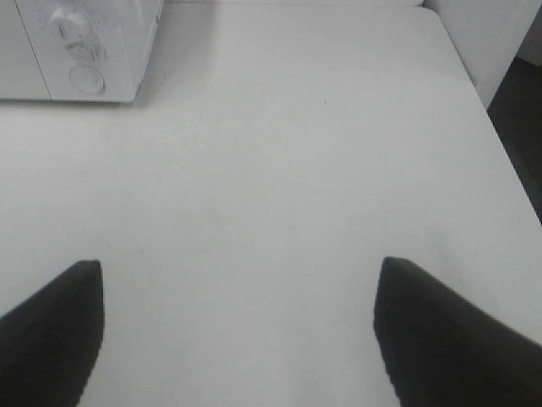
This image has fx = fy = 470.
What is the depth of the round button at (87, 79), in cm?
49.8
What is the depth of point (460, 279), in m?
0.403
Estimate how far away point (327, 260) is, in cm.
41.3
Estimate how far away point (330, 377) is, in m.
0.348
